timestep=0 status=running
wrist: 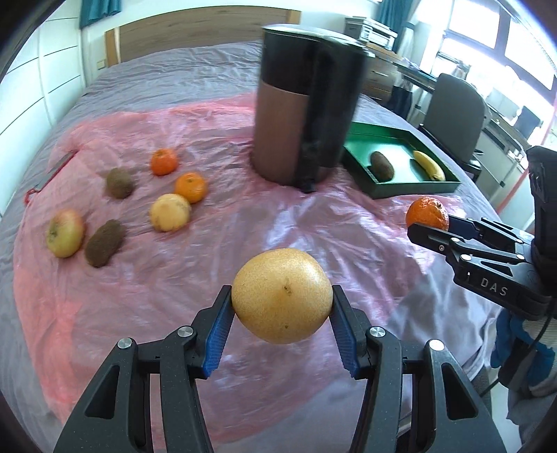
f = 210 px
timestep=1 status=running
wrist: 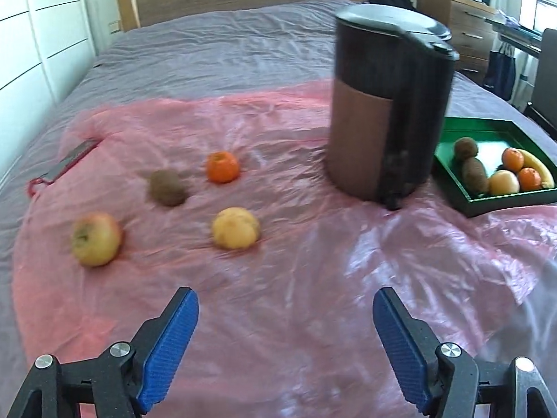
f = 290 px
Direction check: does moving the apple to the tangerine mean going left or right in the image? right
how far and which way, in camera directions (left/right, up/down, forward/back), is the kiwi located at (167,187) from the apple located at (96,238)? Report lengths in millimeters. right 73, up 67, forward 67
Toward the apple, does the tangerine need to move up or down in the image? down
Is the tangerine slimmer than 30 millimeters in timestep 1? No
